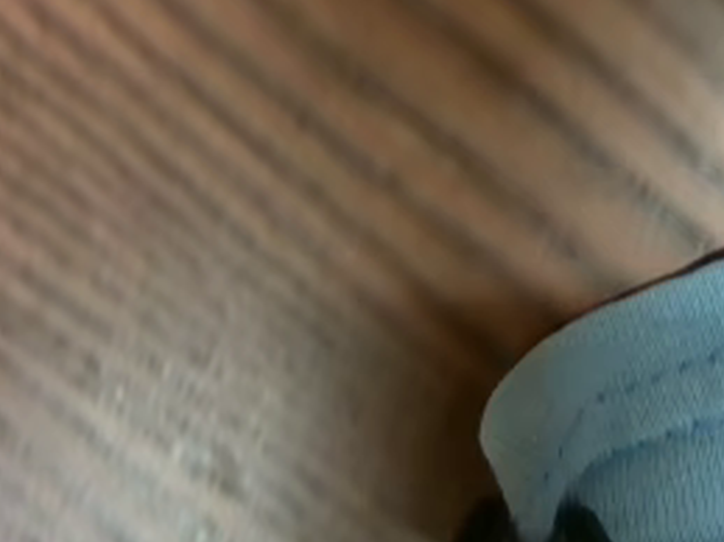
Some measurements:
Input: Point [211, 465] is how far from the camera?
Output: 10.2 cm.
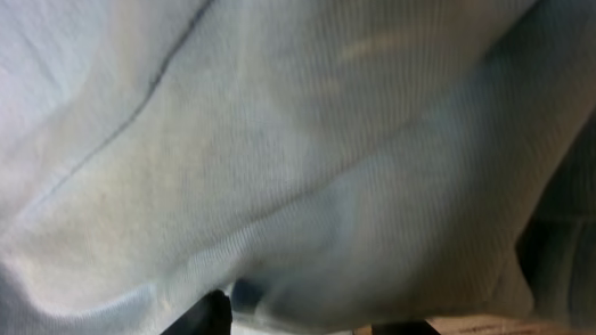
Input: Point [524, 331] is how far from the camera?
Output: 9.3 cm.
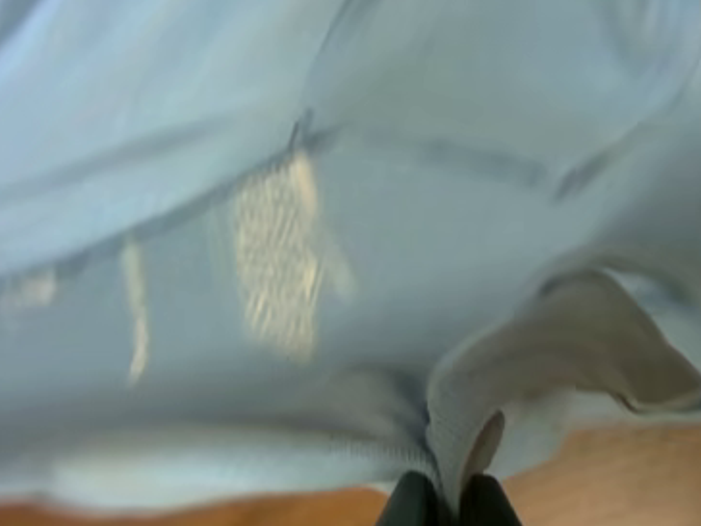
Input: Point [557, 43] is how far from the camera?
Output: 22.6 cm.
